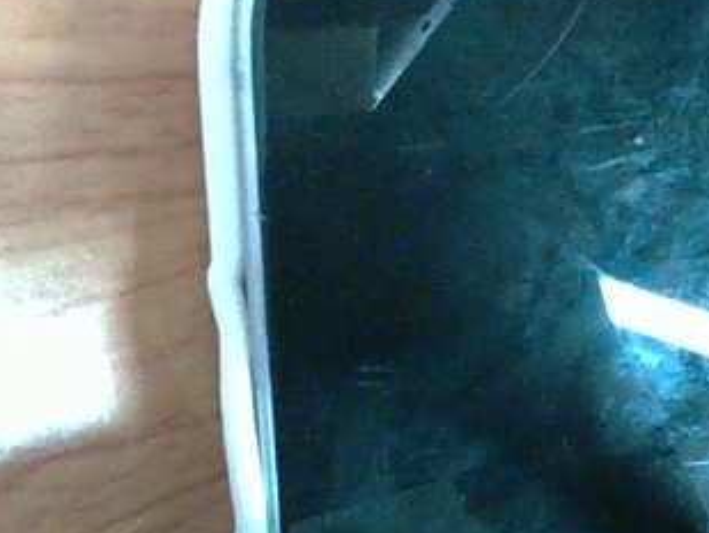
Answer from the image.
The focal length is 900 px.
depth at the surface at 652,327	3.6 inches
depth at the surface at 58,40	2.8 inches
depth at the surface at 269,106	3.0 inches
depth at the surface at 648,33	3.2 inches
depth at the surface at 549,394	3.6 inches
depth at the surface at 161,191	3.2 inches
